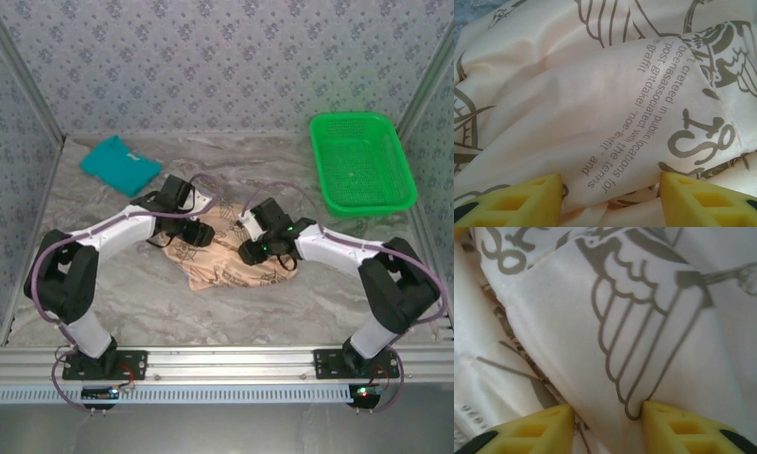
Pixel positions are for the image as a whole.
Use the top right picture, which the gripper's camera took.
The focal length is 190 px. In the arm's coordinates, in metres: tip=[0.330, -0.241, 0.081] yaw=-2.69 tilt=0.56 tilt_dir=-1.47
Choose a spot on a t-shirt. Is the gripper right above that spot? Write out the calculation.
T-shirt: at (596, 94)
Where the gripper would land: (610, 183)
Gap right in the picture ≈ -0.006 m
Gap up in the picture ≈ 0.045 m
Picture right, in the arm's axes = (cos(yaw), sin(yaw)) = (cos(-2.69), sin(-2.69)) = (-0.900, -0.436)
Picture up, in the arm's axes = (-sin(yaw), cos(yaw)) = (0.436, -0.900)
Move = gap right · picture right + gap up · picture up = -0.006 · (-0.900, -0.436) + 0.045 · (0.436, -0.900) = (0.025, -0.038) m
Target = tip + move = (0.330, -0.241) + (0.025, -0.038) = (0.355, -0.279) m
Length of the move = √(0.025² + (-0.038)²) = 0.045 m
Lined up (within 0.02 m)? 0.045 ≥ 0.02, so no
